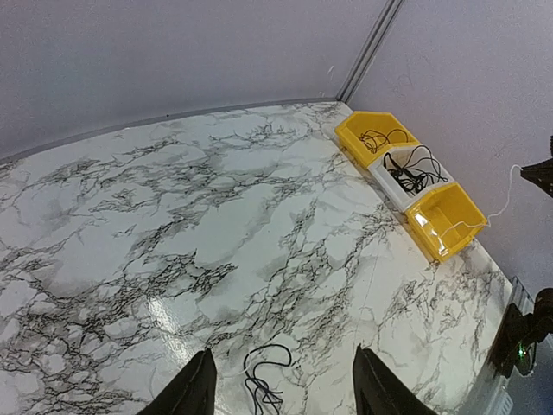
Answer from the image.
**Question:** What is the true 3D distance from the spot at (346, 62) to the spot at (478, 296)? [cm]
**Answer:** Around 67.9 centimetres.

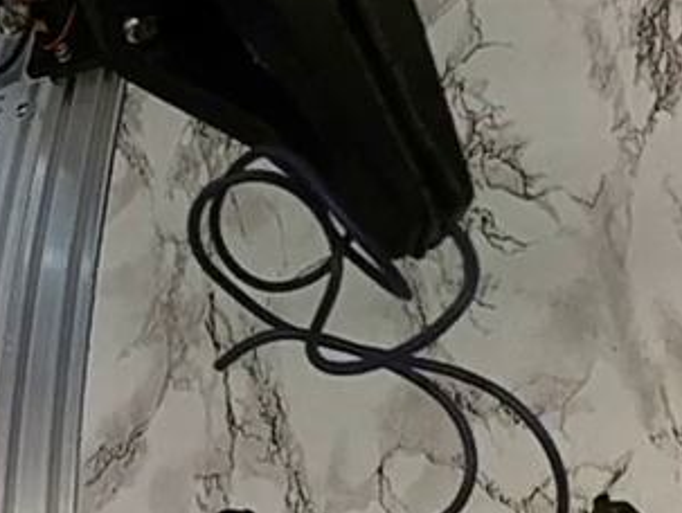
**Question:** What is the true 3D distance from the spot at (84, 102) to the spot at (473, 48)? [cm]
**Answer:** Around 24.6 centimetres.

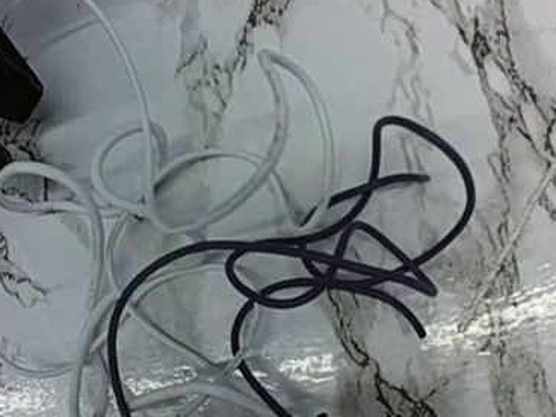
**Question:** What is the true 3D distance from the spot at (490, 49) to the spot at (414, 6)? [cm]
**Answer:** Around 2.3 centimetres.

